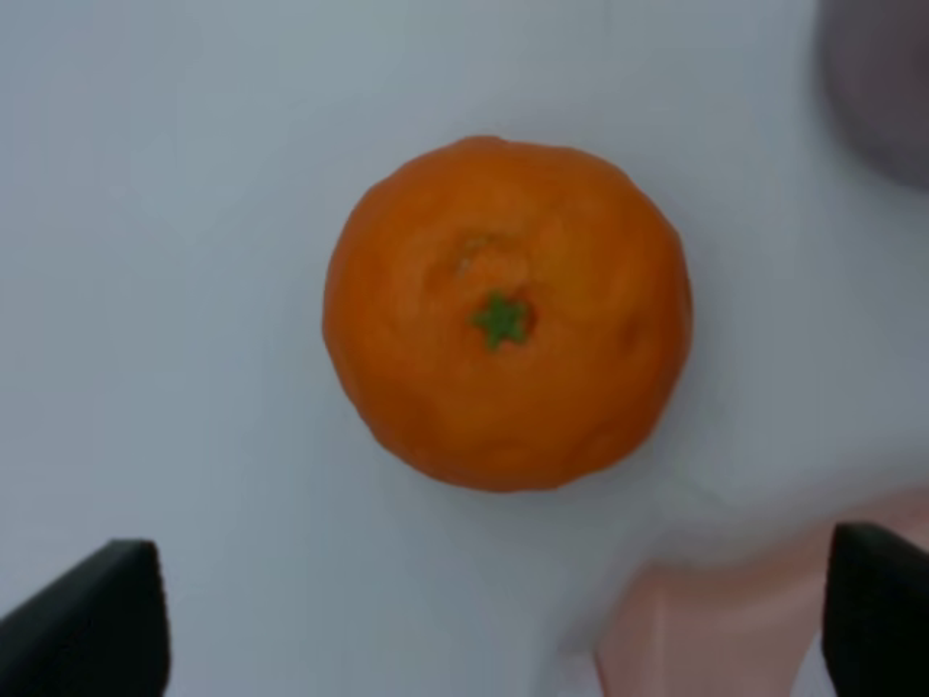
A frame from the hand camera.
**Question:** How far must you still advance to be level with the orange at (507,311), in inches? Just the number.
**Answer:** 1.5

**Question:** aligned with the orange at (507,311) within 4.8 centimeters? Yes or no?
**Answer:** Yes

